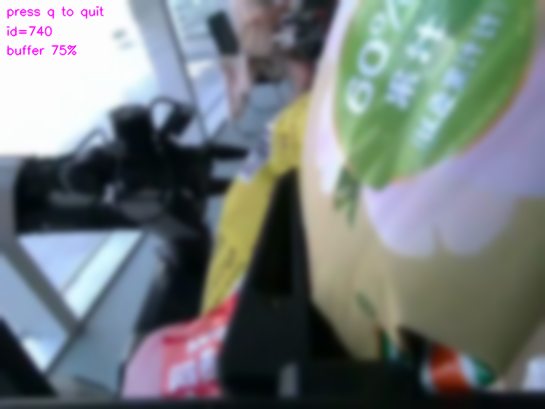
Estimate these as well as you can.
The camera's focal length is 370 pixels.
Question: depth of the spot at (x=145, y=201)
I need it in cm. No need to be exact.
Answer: 71 cm

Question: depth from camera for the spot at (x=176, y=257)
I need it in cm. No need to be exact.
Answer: 84 cm

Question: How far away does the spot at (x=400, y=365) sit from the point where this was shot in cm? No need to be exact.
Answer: 6 cm

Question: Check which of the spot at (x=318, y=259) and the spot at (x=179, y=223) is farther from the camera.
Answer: the spot at (x=179, y=223)

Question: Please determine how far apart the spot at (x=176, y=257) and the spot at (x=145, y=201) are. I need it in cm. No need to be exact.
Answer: 18 cm

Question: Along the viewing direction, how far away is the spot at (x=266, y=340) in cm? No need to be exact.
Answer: 7 cm

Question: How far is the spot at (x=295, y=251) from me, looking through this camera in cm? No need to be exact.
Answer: 8 cm

